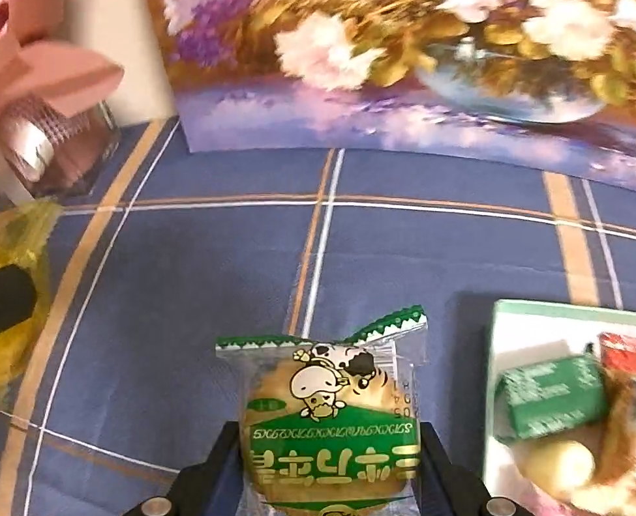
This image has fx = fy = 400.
Camera distance of the green cookie packet near <327, 447>? (Unit: mm) A rough figure will do. Don't use digits.
ninety-two millimetres
Camera distance of the snack tray near <513, 323>? (Unit: mm) A rough figure will do. Don't use digits.
two hundred thirty-seven millimetres
Camera distance of the spot at pixel <330, 409>? (Unit: mm) A rough figure will do. Don't use digits.
ninety-seven millimetres
Camera distance of the spot at pixel <171, 38>? (Unit: mm) A rough figure will do. Don't use digits.
three hundred twelve millimetres
Camera distance of the spot at pixel <343, 130>? (Unit: mm) A rough figure will do. Don't use digits.
three hundred fifty-six millimetres
Camera distance of the spot at pixel <567, 347>? (Unit: mm) A rough figure will do. Don't use digits.
two hundred twenty-nine millimetres
Estimate, in the real 3D scene, the distance from the spot at pixel <348, 468> to the spot at pixel <343, 130>. (Unit: mm) A rough figure will do. Don't use digits.
three hundred seventeen millimetres
distance the green cookie packet near <327, 447> and the snack tray near <513, 323>
(Unit: mm) A rough figure will do. Don't use digits.
one hundred ninety-two millimetres
